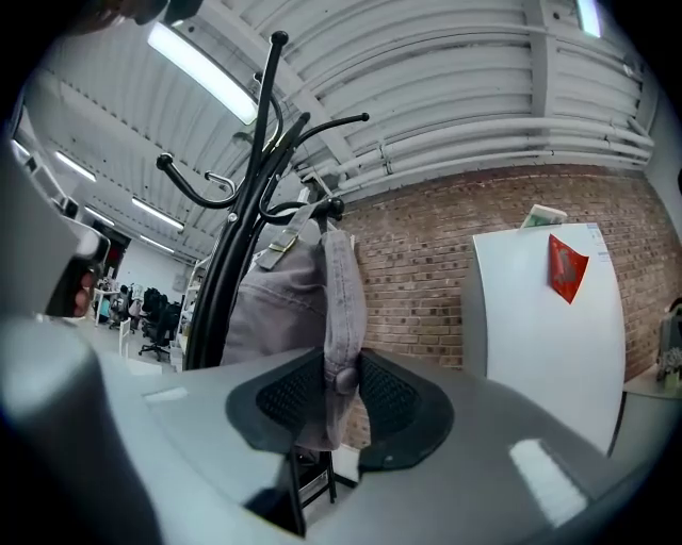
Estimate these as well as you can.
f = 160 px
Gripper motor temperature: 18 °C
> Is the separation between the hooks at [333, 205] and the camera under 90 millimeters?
No.
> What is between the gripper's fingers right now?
A greyish fabric strap
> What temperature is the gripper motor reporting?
The gripper motor is reporting 18 °C.
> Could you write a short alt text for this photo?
A wrist-camera view of a gripper at the strap of a greyish fabric item hanging on a black coat stand.
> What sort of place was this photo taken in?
It looks like an indoor office or workshop with a brick wall and a white ceiling with exposed pipes.
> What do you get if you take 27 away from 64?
37
